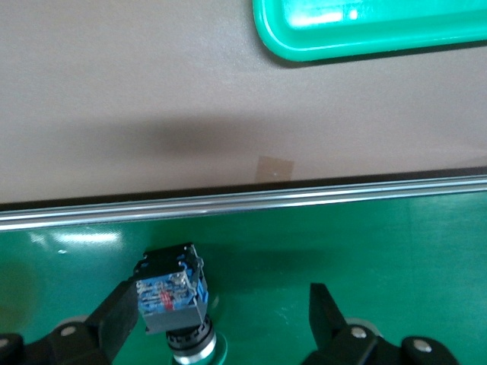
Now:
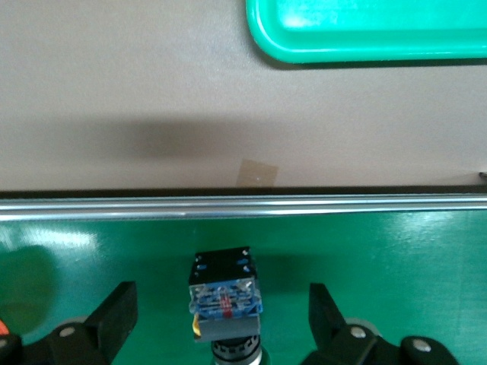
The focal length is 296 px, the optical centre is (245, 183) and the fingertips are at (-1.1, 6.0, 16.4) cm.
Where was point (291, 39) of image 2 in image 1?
[298, 38]
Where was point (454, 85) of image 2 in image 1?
[465, 68]
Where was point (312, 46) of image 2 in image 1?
[319, 43]
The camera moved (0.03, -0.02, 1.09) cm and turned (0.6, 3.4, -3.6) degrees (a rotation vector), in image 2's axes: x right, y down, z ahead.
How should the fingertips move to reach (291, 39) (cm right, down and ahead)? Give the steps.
In image 1: (298, 38)
Lens distortion: small
With the camera's turn undone = (298, 38) rotated by (-0.6, -3.4, 3.6) degrees = (289, 46)
Shift in y = 46 − 39 = 7 px, too small to triangulate
Depth ≈ 18.5 cm
Right of the camera = (x − centre x) × depth ÷ focal length = (291 − 245) × 18.5 ÷ 296 = 2.9 cm
Down from the camera = (y − centre y) × depth ÷ focal length = (39 − 183) × 18.5 ÷ 296 = -9.0 cm
Offset = (right, down, depth) − fingertips = (2.9, -9.0, 18.5) − (-1.1, 6.0, 16.4) = (4.0, -15.0, 2.1) cm
Would the fingertips close on that exact spot? no
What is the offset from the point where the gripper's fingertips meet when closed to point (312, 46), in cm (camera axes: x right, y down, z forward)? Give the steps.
In image 1: (319, 43)
Lens distortion: small
With the camera's turn undone = (319, 43) rotated by (-0.6, -3.4, 3.6) degrees = (309, 53)
Shift in y = 53 − 46 = 7 px, too small to triangulate
Depth ≈ 18.3 cm
Right of the camera = (x − centre x) × depth ÷ focal length = (312 − 245) × 18.3 ÷ 296 = 4.1 cm
Down from the camera = (y − centre y) × depth ÷ focal length = (46 − 183) × 18.3 ÷ 296 = -8.5 cm
Offset = (right, down, depth) − fingertips = (4.1, -8.5, 18.3) − (-1.1, 6.0, 16.4) = (5.2, -14.5, 1.9) cm
Would the fingertips close on that exact spot? no
